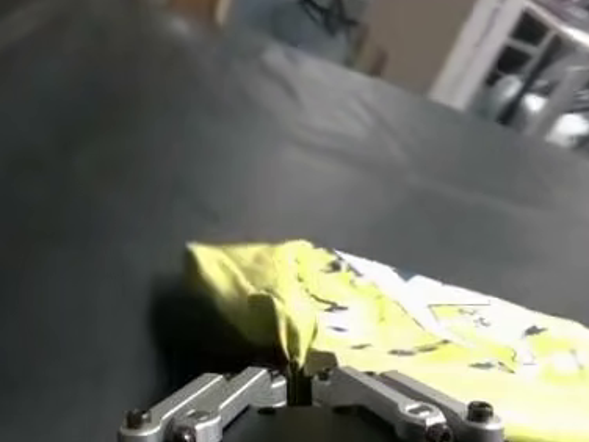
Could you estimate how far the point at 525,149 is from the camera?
It's about 606 mm away.
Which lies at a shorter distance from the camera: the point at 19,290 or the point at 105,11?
The point at 19,290 is nearer the lens.
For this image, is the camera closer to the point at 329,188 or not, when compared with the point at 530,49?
Yes
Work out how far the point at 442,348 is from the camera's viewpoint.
Roughly 291 mm from the viewpoint.
